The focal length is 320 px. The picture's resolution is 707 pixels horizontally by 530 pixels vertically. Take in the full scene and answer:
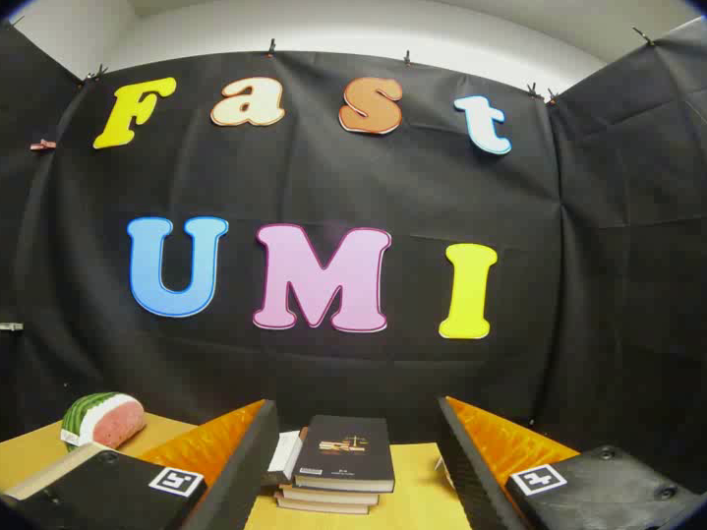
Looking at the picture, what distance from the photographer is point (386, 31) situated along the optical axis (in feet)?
3.390

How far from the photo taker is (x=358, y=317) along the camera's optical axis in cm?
86.0

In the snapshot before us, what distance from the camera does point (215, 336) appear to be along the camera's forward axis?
82.1cm

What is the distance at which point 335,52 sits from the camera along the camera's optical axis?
95.3 cm

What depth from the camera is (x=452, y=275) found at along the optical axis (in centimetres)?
89.8

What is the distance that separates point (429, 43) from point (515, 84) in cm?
42.0

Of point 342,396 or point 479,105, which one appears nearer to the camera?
point 342,396

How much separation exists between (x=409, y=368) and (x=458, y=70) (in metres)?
1.276

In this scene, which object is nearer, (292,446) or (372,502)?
(372,502)

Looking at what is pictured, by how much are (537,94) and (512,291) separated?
983mm

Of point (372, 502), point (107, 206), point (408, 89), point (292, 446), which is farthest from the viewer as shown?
point (408, 89)

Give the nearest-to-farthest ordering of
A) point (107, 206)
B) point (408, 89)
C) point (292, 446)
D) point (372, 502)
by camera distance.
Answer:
1. point (372, 502)
2. point (292, 446)
3. point (107, 206)
4. point (408, 89)

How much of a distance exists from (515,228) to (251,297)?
83.6 cm

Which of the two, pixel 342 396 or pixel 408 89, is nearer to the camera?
pixel 342 396

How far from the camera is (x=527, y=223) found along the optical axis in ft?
3.101

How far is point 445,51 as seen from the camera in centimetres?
104.0

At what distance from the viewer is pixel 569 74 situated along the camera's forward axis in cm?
109.4

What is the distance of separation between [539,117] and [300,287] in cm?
116.4

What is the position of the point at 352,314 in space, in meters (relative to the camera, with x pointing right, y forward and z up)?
(-0.003, 0.860, -0.152)

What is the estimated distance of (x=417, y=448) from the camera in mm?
661

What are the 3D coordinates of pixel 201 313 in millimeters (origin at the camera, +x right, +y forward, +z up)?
(-427, 824, -152)

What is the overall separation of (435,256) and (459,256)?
7.8 cm

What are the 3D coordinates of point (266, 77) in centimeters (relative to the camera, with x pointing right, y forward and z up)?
(-30.7, 91.7, 75.1)
